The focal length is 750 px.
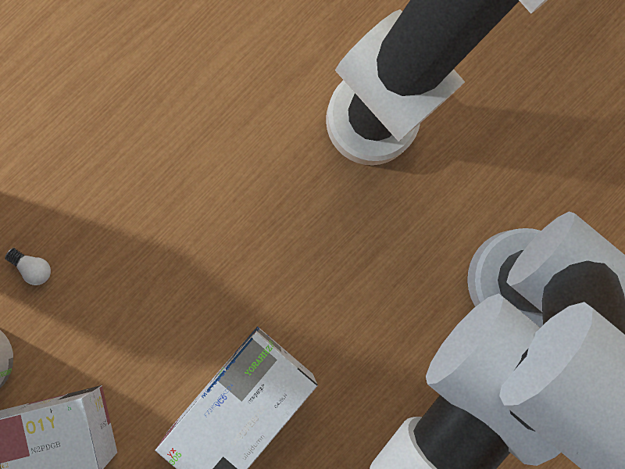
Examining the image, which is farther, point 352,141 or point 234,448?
point 352,141

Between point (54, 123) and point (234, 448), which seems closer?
point (234, 448)

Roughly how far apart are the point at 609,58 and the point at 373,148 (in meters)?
0.266

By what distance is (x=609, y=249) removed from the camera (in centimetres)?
56.2

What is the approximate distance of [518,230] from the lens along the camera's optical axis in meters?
0.708

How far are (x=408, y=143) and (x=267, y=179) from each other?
0.140m

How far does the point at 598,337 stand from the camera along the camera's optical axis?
39.9 centimetres

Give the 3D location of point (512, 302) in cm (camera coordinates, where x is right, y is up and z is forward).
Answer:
(18.3, -6.2, 68.5)

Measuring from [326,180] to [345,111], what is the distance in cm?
7.1

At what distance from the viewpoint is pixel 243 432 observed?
638mm

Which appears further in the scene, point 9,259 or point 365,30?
point 365,30

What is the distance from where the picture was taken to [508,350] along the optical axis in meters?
0.450

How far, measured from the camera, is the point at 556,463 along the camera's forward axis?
73.0 centimetres

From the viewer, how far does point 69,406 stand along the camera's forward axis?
63.3cm

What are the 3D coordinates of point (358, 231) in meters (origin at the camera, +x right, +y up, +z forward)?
(0.045, 0.003, 0.732)

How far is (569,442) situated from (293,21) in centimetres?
48.9

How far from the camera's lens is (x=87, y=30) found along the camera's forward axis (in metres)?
0.727

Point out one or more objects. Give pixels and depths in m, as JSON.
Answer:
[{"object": "bulb", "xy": [30, 266], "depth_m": 0.687}, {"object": "box", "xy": [239, 408], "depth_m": 0.639}]
